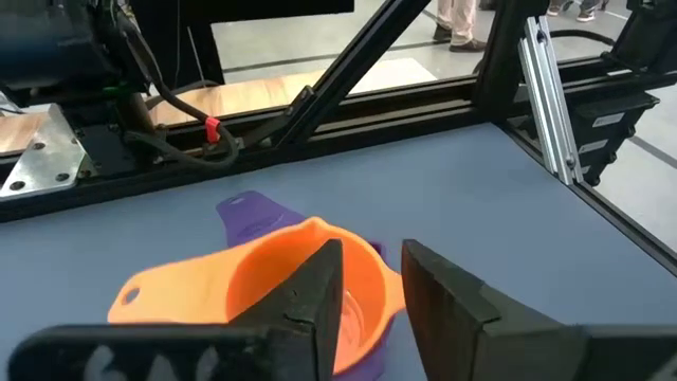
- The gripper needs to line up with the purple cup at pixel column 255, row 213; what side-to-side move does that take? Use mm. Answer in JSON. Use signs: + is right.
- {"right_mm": -78}
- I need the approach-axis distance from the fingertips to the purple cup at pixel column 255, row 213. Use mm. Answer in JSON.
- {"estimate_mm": 151}
